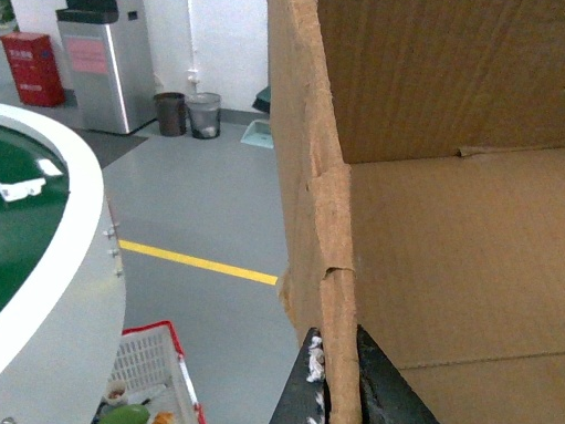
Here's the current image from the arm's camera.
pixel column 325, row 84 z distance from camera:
4 in
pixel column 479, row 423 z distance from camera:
9 in
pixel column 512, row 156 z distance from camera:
13 in
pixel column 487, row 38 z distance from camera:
10 in
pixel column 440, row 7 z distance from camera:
9 in
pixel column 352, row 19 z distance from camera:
9 in
